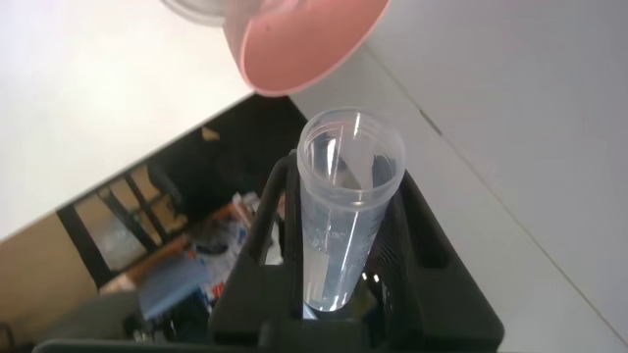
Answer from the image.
### how far away is the point at <105, 134> from the camera in this shot
About 0.299 meters from the camera.

### Compare the depth of the point at <587, 84> and the point at <501, 128>. Which is farther?
The point at <501, 128> is deeper.

### For this image, determine the depth of the point at <32, 18>.
Roughly 0.183 meters from the viewpoint.

### How far does the point at <176, 126> lie from the point of view of this shot?
0.362 meters or so.

### Quick check: how far is the point at <587, 84> from the point at <501, 128>?
Estimated: 0.094 meters.

### Estimate how far from the lens the point at <119, 85> is.
I'd estimate 0.262 meters.

### dist the point at <176, 126> to the point at <119, 85>?
It's about 0.101 meters.

